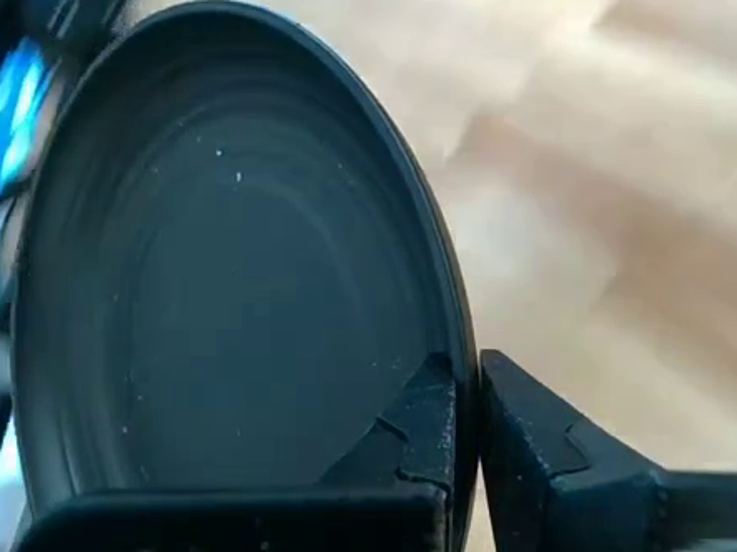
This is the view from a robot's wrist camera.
Camera-to-point <499, 103> range? Reply in plain English.
Answer:
It's about 29.8 centimeters away.
If I'm looking through this camera, how far away is point <306, 133>? Reply in plain English.
Answer:
14.2 centimeters or so.
What distance is point <416, 150> from the camera at? Reply in plain English.
Answer:
Point <416, 150> sits about 33.4 centimeters away.
What's the range from the camera to point <19, 65>? Reply in plain English.
Answer:
62.6 centimeters from the camera.
Depth of point <205, 346> from the viewer? Reply in plain English.
Answer:
It's about 16.9 centimeters away.
If you stretched a string from point <499, 103> straight to point <19, 65>, how long would it be? Reply in plain English.
Answer:
Estimated: 57.8 centimeters.
From where the camera sits, does point <504, 531> lie nearer than point <676, 318>? True or false?
Answer:
true
Not the pixel distance, the real one: how far is point <416, 150> from point <306, 133>? Reply in plain English.
Answer:
Roughly 20.1 centimeters in a straight line.
